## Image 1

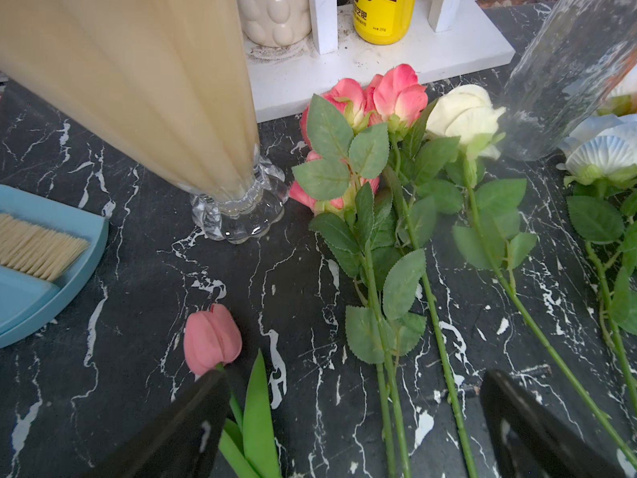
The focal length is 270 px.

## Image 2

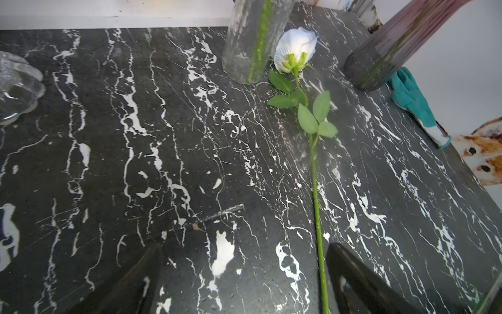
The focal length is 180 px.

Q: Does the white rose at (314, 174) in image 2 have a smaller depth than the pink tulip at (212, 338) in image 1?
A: no
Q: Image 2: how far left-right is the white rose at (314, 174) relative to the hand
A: right 0.11 m
